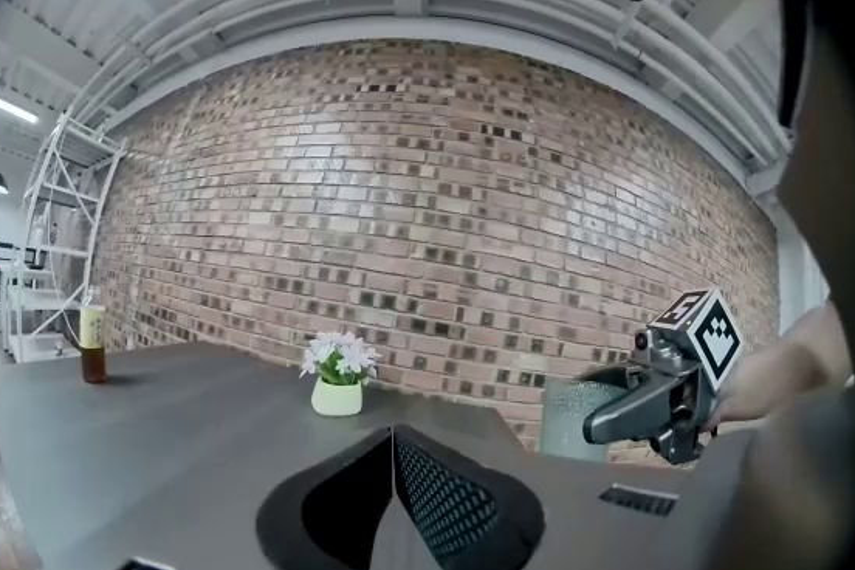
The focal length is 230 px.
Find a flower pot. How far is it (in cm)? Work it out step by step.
Position in the image: (336, 395)
Opposite edges: (311, 395), (360, 402)
Size in the image = sqrt((360 - 311)^2 + (402 - 395)^2) = 49 px
Actual size ≈ 11.9 cm
Depth = focal length * actual size / size in the image = 230 * 11.9 / 49 = 55.9 cm
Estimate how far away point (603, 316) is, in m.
0.69
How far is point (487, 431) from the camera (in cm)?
55.4
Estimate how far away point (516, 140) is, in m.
0.72
